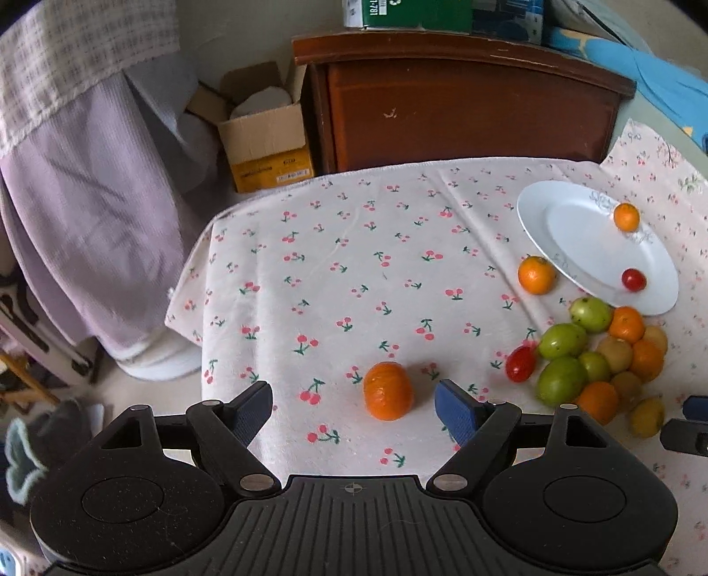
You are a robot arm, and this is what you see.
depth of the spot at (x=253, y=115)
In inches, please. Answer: 15.6 in.
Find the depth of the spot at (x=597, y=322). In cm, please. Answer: 19.8 cm.
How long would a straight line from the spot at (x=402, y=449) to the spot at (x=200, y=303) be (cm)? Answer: 28.2 cm.
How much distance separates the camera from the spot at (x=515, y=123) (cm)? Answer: 34.1 cm.
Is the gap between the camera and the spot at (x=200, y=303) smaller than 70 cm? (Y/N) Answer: Y.
